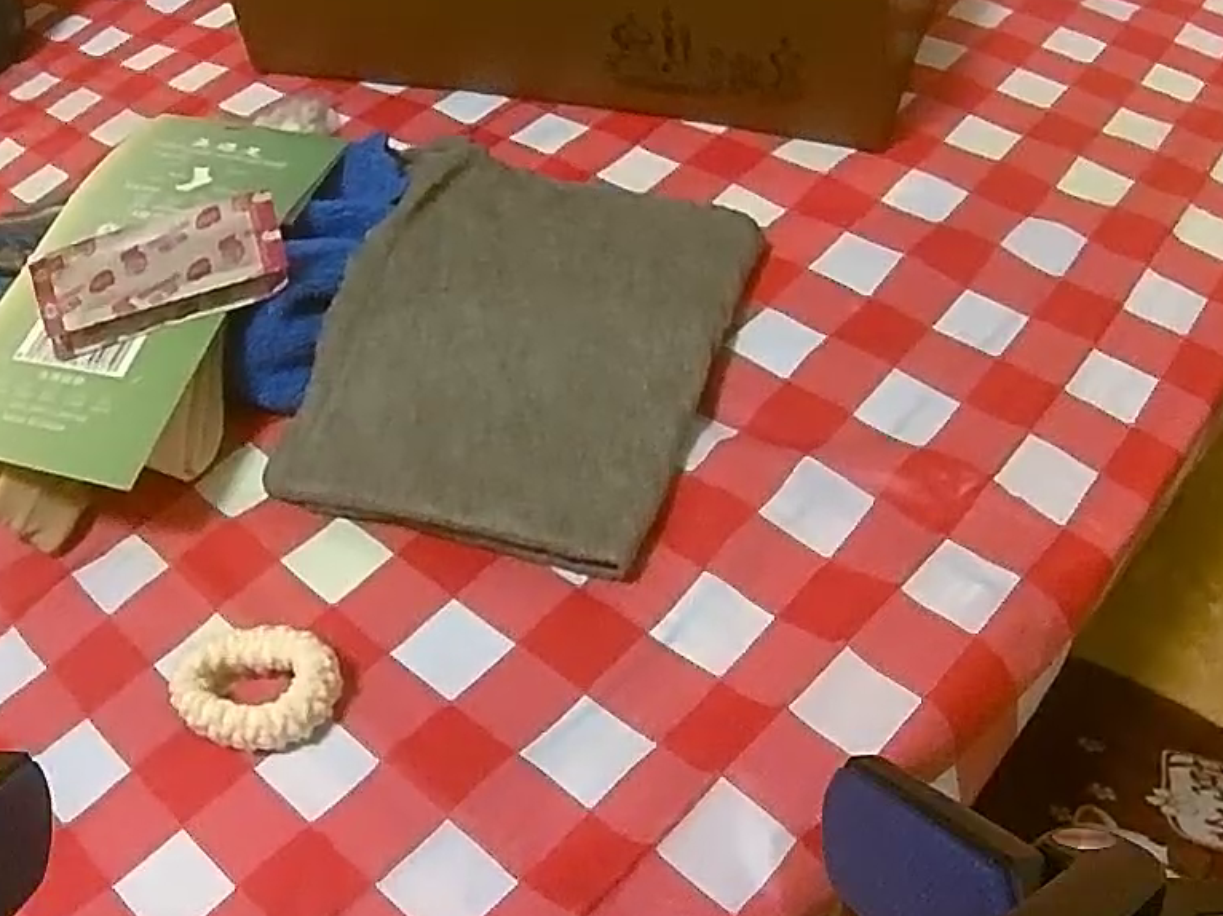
The position of the blue fabric at (275, 337), relative to the small pink packet at (203, 257) in the camera's left/right, up/down and forward/back directions, is 23 mm right, 26 mm down and 19 mm forward.
The side of the image the cream scrunchie must move toward to reach the grey cloth at (522, 337) is the right.
If the green card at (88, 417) were picked up and set down at the grey cloth at (522, 337), it would have traveled across the image to the right.
